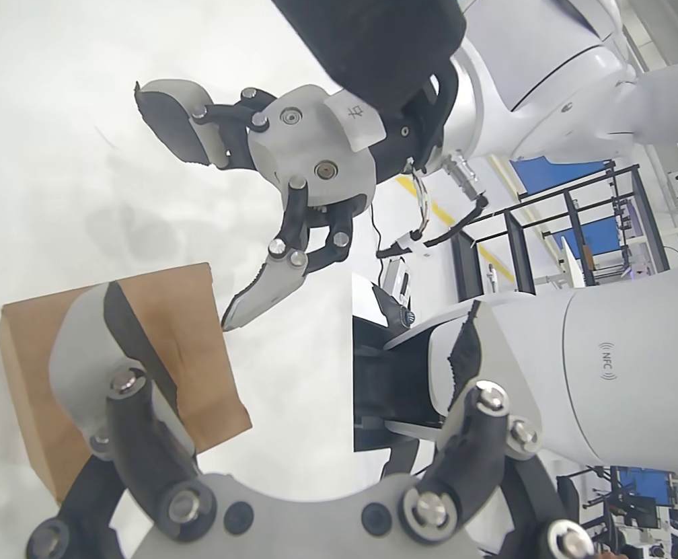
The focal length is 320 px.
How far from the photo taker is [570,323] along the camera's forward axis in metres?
0.376

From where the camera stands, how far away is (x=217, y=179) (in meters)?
0.299

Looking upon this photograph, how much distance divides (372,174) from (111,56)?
0.820 feet

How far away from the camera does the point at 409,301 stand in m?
1.697

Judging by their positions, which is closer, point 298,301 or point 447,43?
point 447,43

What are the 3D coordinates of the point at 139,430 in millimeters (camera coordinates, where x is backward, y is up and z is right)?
(-63, -32, -43)

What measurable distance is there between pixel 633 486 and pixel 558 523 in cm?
596.6

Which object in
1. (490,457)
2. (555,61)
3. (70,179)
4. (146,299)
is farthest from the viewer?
(70,179)

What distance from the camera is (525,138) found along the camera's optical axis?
0.659 feet

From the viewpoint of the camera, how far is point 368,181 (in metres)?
0.172

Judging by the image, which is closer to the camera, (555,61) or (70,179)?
(555,61)

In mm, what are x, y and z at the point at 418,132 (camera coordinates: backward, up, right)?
(-178, 79, 43)

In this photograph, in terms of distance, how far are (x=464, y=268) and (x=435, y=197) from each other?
21.50 inches

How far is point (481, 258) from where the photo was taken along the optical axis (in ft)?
8.965

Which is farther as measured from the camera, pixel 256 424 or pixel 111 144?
pixel 256 424

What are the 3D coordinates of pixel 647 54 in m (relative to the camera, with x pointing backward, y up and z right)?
(-3.964, 2.802, 3.856)

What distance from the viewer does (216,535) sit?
0.166ft

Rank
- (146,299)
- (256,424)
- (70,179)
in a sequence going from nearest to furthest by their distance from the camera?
(146,299)
(70,179)
(256,424)

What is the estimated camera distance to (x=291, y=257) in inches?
6.52

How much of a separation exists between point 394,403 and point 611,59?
72.5 centimetres

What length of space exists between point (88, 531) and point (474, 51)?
243 millimetres

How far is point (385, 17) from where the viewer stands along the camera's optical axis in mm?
75

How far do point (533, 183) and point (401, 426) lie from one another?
172.62 inches
